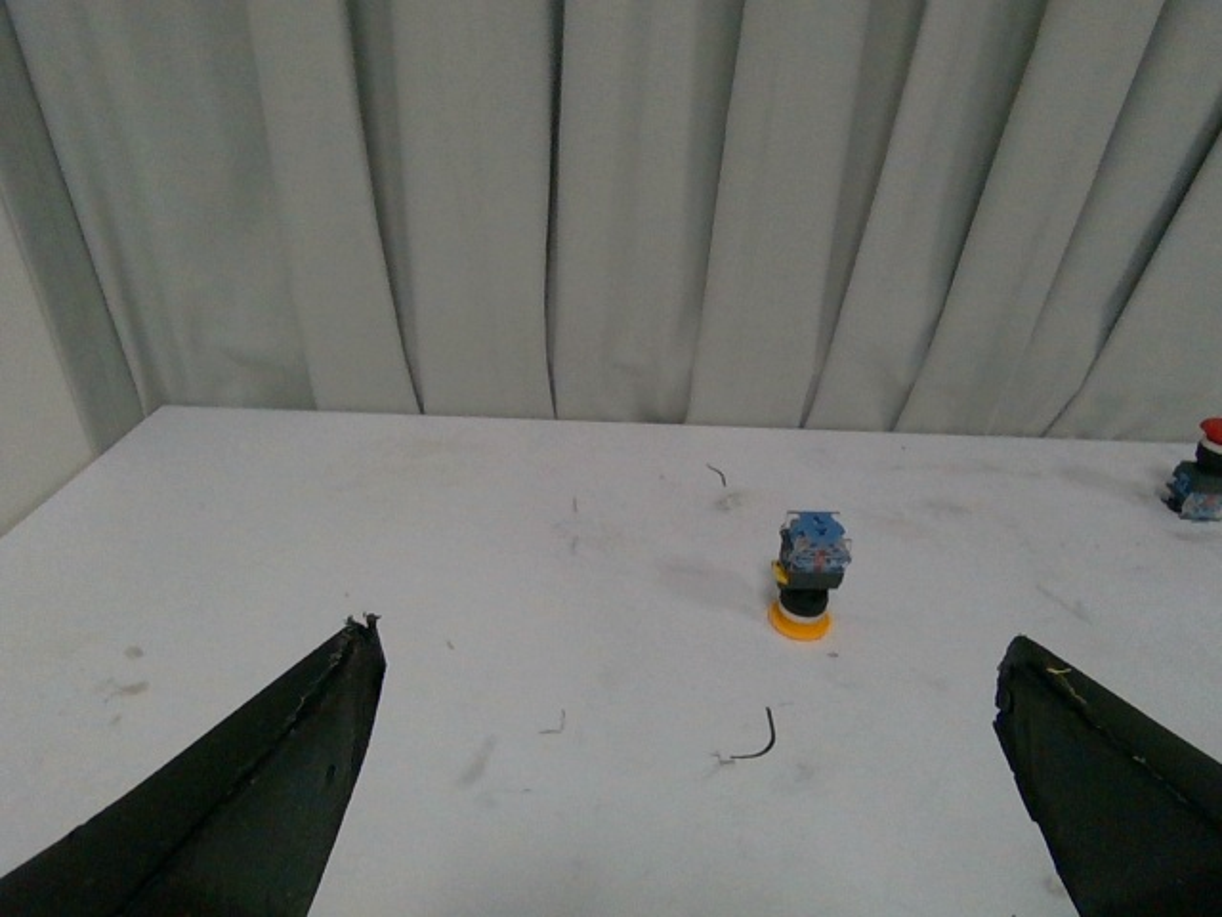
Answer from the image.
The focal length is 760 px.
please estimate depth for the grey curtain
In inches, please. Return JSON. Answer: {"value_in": 22.7}
